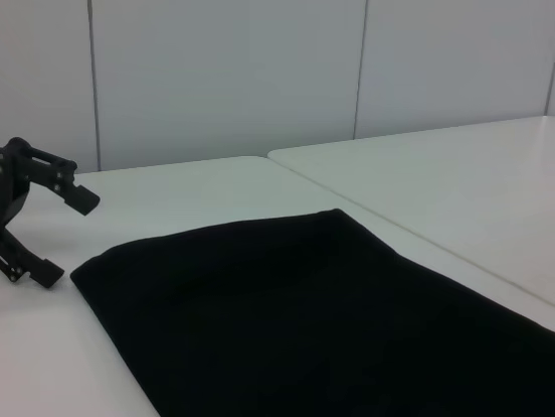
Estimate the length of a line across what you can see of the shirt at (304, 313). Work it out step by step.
Actual size ~ 29.8 cm
Endpoints: (95, 313), (515, 313)
Size in pixels = 515 - 95 = 420 px
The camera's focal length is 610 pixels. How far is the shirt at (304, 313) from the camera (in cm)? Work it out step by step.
Distance = focal length * actual size / size in pixels = 610 * 29.8 / 420 = 43.3 cm
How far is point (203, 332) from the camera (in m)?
0.400
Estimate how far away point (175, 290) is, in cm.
44.3
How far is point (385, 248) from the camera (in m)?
0.539
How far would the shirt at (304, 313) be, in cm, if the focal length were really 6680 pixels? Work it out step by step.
Distance = focal length * actual size / size in pixels = 6680 * 29.8 / 420 = 474.0 cm
